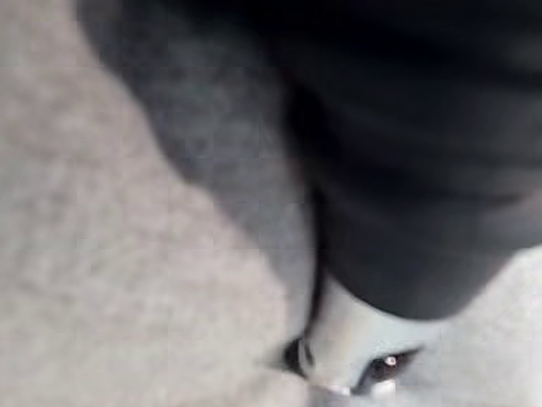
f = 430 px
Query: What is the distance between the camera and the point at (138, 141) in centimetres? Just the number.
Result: 6.3
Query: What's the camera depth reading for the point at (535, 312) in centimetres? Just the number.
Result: 8.1
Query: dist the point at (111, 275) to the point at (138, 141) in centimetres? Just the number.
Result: 1.9
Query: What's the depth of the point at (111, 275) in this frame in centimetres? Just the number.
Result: 6.0
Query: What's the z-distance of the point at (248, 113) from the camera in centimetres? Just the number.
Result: 7.0
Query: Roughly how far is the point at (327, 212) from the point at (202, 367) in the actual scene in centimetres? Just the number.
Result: 3.4
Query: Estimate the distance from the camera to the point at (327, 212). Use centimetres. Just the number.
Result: 7.4
